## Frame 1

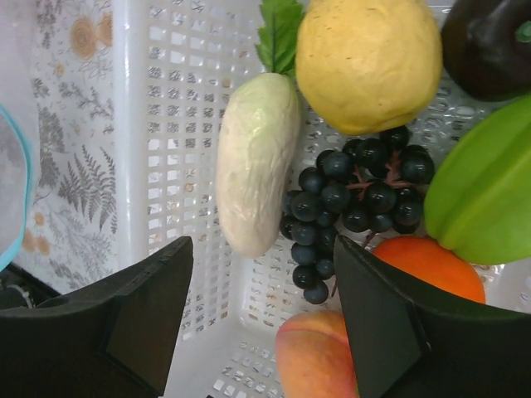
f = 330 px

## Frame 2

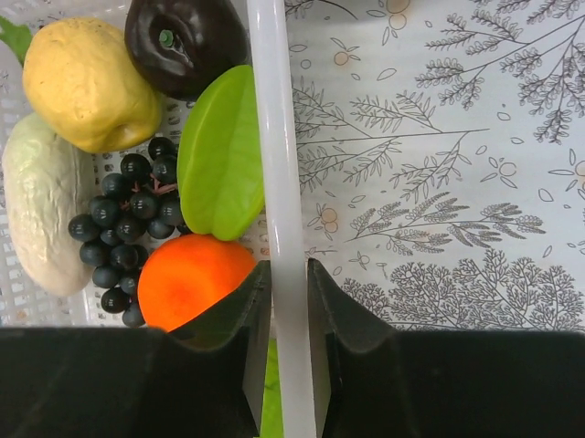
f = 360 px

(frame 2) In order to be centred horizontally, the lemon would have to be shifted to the right.
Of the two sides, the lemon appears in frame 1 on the right.
